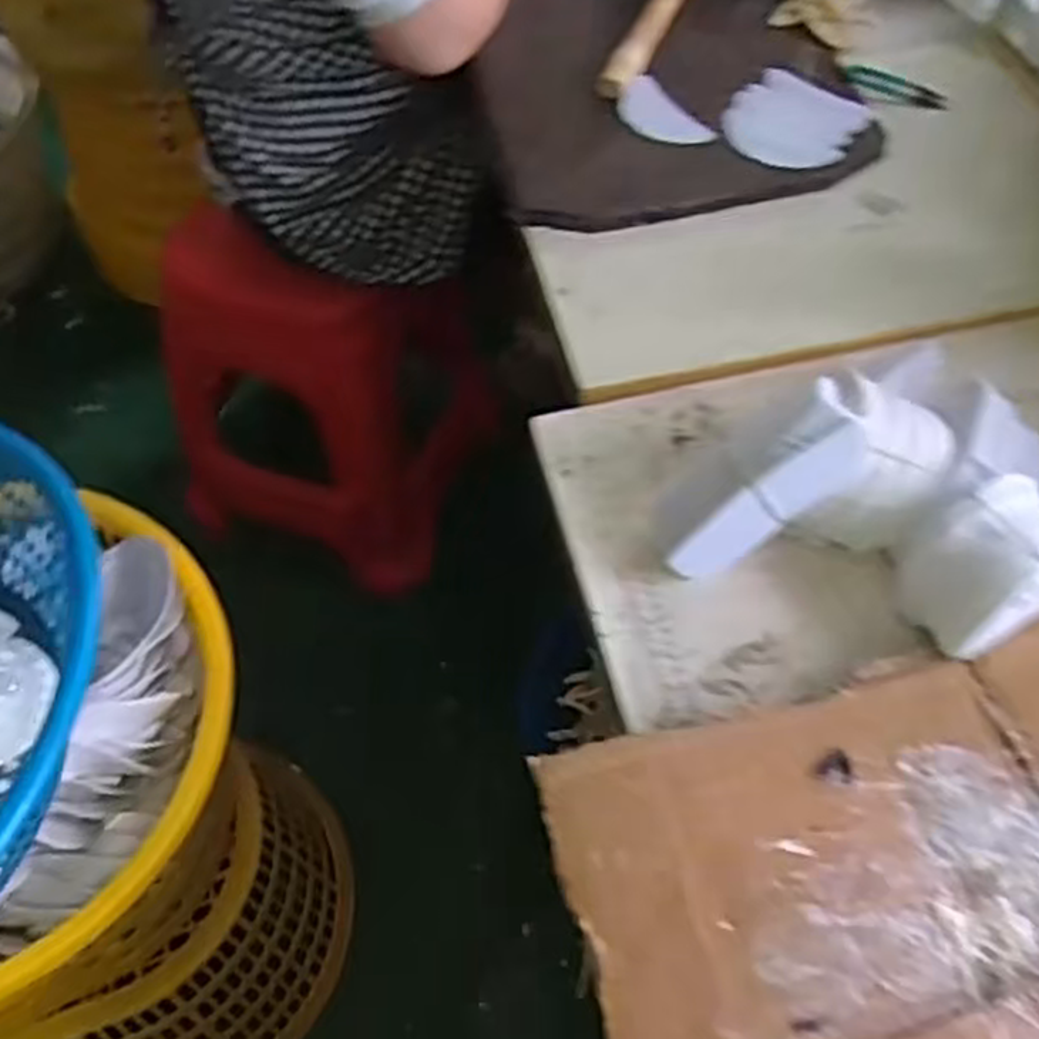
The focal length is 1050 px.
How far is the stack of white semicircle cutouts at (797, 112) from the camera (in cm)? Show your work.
Edge pixels: (731, 98), (847, 149)
Real size ≈ 11.7 cm
Size in the image = √((847 - 731)² + (149 - 98)²) = 127 px
Depth = focal length × real size / size in the image = 1050 × 11.7 / 127 = 96.7 cm
